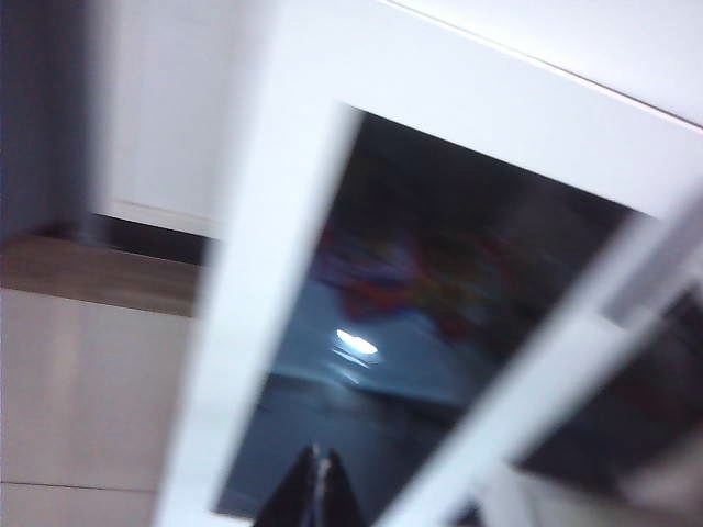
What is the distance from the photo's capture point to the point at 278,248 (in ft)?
1.462

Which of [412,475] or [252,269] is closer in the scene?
[252,269]

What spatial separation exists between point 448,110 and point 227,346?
13.26 inches

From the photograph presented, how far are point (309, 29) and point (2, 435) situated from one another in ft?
3.039

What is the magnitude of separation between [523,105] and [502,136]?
0.026 meters

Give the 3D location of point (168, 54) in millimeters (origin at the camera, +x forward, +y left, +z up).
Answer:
(974, 373, 409)

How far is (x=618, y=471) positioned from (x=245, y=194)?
713 mm

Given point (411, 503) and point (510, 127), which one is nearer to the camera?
point (510, 127)

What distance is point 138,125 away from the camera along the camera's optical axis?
1.068 metres

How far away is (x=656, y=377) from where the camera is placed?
1.993 ft

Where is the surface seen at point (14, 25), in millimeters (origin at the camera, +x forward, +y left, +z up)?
(851, 594, 411)

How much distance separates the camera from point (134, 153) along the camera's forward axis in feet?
3.648

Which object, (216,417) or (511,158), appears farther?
(216,417)

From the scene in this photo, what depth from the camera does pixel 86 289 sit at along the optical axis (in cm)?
117.5

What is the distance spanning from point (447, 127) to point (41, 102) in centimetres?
95.4

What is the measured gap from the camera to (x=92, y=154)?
1.106m

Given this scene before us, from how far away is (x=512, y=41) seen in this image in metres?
0.336

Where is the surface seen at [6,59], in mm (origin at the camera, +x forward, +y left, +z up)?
(878, 627, 363)

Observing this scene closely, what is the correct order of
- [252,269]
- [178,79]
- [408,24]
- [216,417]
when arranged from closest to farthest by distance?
[408,24], [252,269], [216,417], [178,79]

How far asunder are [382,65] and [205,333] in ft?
1.069

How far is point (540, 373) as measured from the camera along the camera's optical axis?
1.943 feet

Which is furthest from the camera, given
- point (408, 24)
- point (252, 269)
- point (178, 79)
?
point (178, 79)

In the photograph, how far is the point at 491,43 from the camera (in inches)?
13.24
